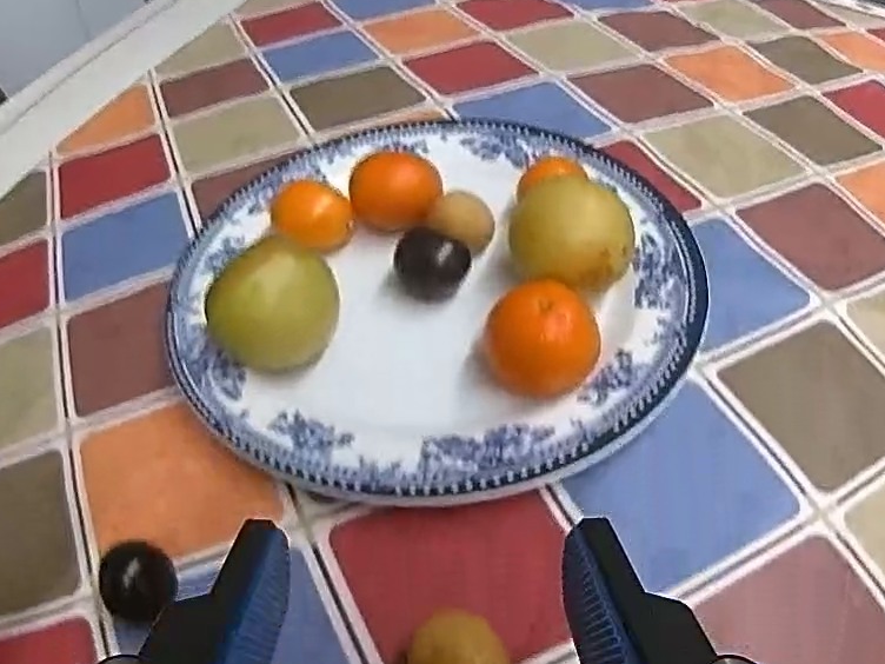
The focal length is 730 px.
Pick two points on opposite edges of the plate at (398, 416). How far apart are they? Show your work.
Real size ≈ 21.1 cm
Edges: (167, 312), (705, 312)
Size in the image = 705 - 167 = 538 px
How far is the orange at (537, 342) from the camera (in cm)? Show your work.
Real size ≈ 3.9 cm
Edges: (498, 382), (581, 299)
Size in the image = sqrt((581 - 498)^2 + (382 - 299)^2) = 117 px
Distance = focal length * real size / size in the image = 730 * 3.9 / 117 = 24.3 cm
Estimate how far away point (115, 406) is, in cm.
26.6
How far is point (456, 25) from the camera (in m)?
0.482
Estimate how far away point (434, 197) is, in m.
0.305
